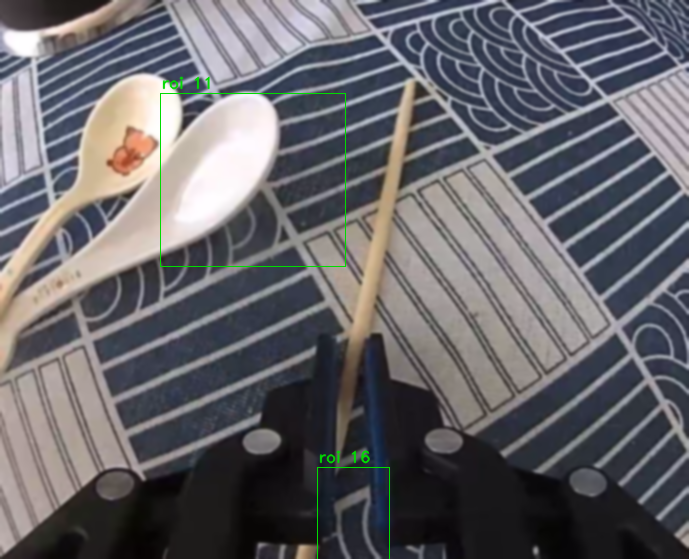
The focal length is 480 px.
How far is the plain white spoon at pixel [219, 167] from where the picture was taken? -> 0.131 m.
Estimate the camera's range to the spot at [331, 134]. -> 0.161 m.
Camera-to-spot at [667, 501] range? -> 0.114 m.
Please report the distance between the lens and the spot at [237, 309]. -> 0.137 m.
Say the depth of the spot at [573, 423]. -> 0.125 m.
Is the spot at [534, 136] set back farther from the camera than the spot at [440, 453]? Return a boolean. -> True
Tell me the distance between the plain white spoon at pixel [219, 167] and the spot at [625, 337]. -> 0.138 m.
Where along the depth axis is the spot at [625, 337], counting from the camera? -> 0.135 m.
